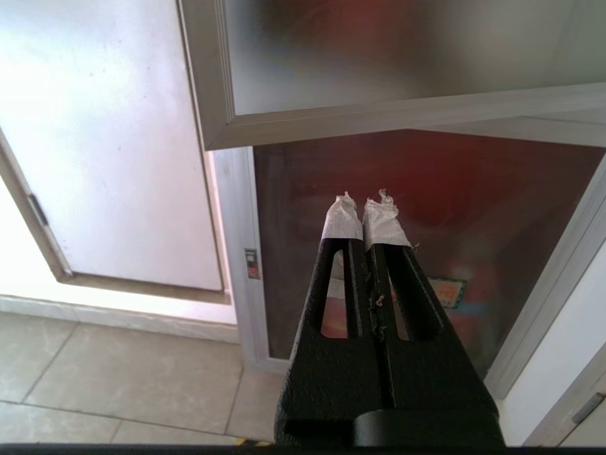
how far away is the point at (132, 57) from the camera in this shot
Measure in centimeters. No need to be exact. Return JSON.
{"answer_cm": 86}
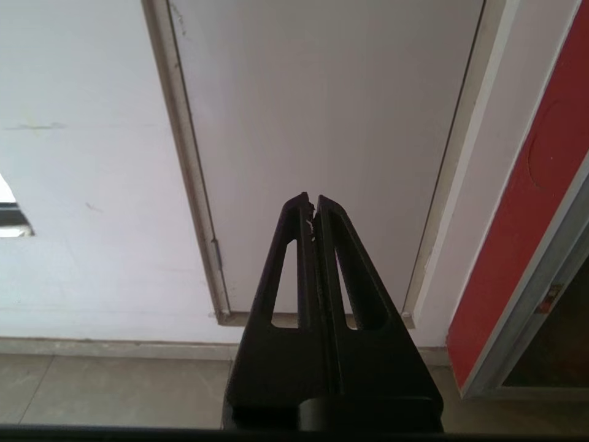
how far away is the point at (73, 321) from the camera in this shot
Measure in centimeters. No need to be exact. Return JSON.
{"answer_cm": 118}
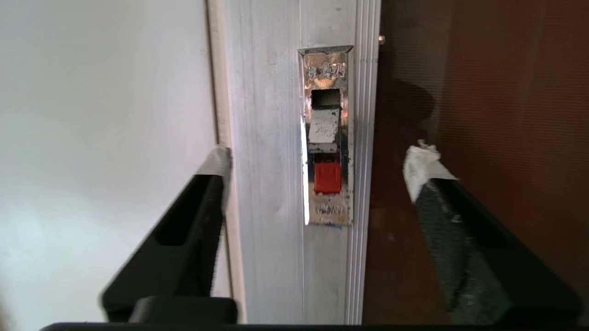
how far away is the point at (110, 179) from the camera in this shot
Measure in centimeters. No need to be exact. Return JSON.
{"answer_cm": 45}
